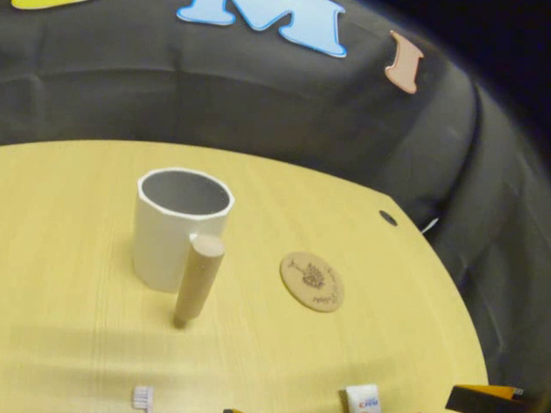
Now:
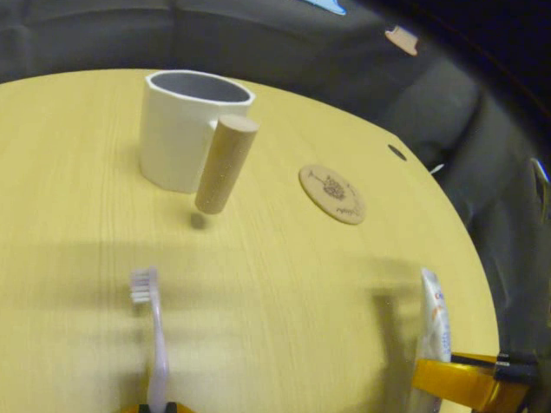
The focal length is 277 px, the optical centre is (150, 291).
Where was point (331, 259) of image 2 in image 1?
[302, 350]
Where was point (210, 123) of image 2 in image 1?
[189, 236]
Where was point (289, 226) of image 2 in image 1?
[264, 320]
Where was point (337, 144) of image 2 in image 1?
[324, 224]
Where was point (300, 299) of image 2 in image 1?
[266, 389]
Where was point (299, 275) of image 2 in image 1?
[268, 367]
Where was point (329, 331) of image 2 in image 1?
out of view
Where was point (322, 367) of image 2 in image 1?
out of view
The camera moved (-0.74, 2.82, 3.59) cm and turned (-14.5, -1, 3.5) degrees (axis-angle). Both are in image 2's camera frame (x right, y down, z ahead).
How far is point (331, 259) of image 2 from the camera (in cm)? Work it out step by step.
Match in image 1: (302, 350)
Lens distortion: too large to triangulate
Depth by eye ≈ 21.9 cm
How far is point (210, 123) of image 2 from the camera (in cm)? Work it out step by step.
Match in image 1: (189, 236)
Lens distortion: too large to triangulate
Depth by eye ≈ 15.5 cm
